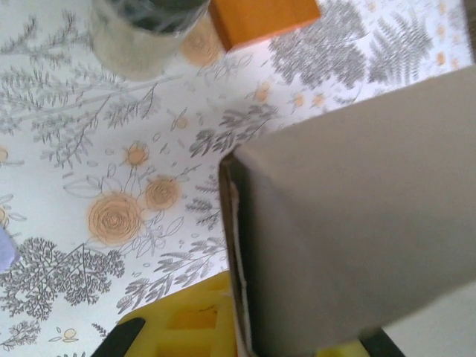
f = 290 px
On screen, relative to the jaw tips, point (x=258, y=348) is lower.
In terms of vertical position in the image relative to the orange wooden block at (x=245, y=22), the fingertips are further down.
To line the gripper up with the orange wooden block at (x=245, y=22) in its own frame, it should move 0.2 centimetres to the right and 8.6 centimetres up.
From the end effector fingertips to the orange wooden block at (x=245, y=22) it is 24.9 centimetres.
